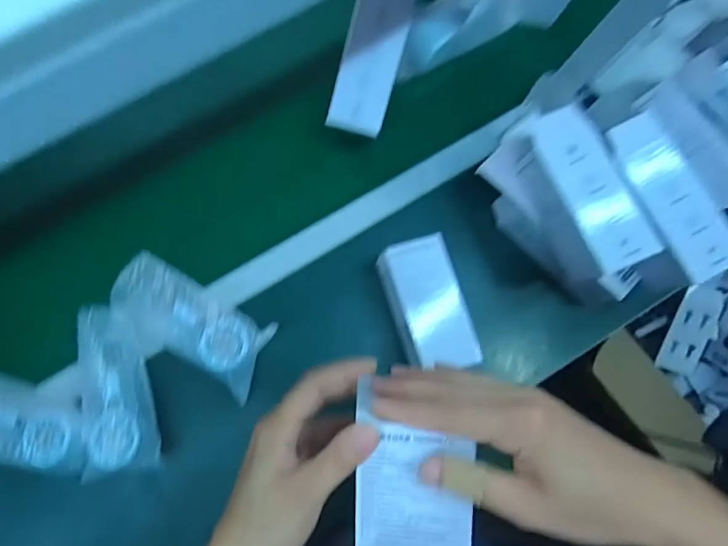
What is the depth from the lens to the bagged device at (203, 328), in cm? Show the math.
Edge pixels: (113, 283), (255, 364)
Real size parallel to the image plane: about 20.5 cm
Size in pixels = sqrt((255 - 113)^2 + (364 - 283)^2) = 163 px
Focal length: about 450 px
Depth = focal length * real size / size in pixels = 450 * 20.5 / 163 = 56.6 cm
